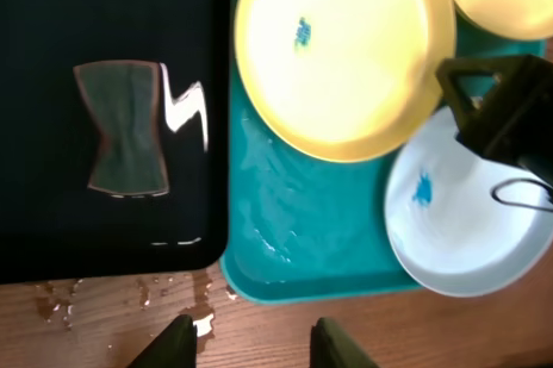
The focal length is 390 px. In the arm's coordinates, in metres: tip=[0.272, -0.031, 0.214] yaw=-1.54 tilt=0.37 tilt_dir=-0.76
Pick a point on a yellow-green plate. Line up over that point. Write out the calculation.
Yellow-green plate: at (345, 43)
Spot straight below the gripper: (179, 187)
Offset right in the image ≈ 0.135 m
Offset up in the image ≈ 0.113 m
Image right, in the arm's axes = (cos(yaw), sin(yaw)) = (cos(-1.54), sin(-1.54)) = (0.031, -1.000)
Image up, in the arm's axes = (-sin(yaw), cos(yaw)) = (1.000, 0.031)
Move = offset right × image right + offset up × image up = 0.135 × (0.031, -1.000) + 0.113 × (1.000, 0.031) = (0.117, -0.131) m
Target = tip + move = (0.272, -0.031) + (0.117, -0.131) = (0.389, -0.162) m
Distance to move = √(0.117² + (-0.131)²) = 0.176 m
Lined up to begin with (within 0.02 m)? 0.176 ≥ 0.02, so no
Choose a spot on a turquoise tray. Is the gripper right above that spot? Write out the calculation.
Turquoise tray: at (308, 254)
Spot straight below the gripper: (179, 187)
Offset right in the image ≈ 0.111 m
Offset up in the image ≈ -0.065 m
Image right, in the arm's axes = (cos(yaw), sin(yaw)) = (cos(-1.54), sin(-1.54)) = (0.031, -1.000)
Image up, in the arm's axes = (-sin(yaw), cos(yaw)) = (1.000, 0.031)
Move = offset right × image right + offset up × image up = 0.111 × (0.031, -1.000) + (-0.065) × (1.000, 0.031) = (-0.062, -0.113) m
Target = tip + move = (0.272, -0.031) + (-0.062, -0.113) = (0.210, -0.144) m
Distance to move = √((-0.062)² + (-0.113)²) = 0.129 m
Lined up (within 0.02 m)? 0.129 ≥ 0.02, so no
